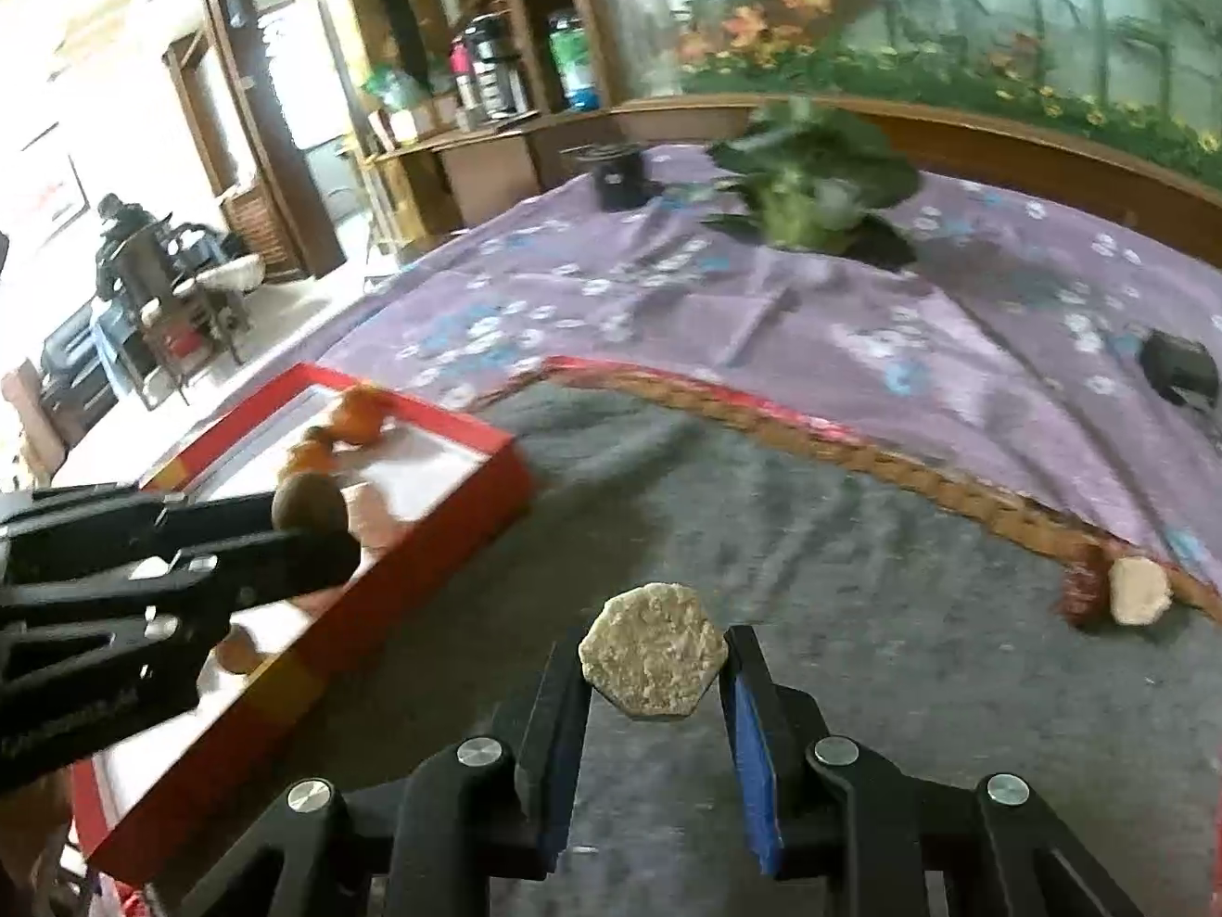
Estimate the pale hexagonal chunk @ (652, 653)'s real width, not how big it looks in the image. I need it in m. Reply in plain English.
For the pale hexagonal chunk @ (652, 653), the width is 0.024 m.
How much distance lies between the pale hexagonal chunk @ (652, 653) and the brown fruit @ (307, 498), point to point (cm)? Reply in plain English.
A string stretched from the pale hexagonal chunk @ (652, 653) to the brown fruit @ (307, 498) would measure 10.4 cm.
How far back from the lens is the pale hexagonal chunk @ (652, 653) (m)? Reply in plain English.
The distance from the camera to the pale hexagonal chunk @ (652, 653) is 0.102 m.
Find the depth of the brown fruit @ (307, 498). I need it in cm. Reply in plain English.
The brown fruit @ (307, 498) is at a depth of 13.7 cm.
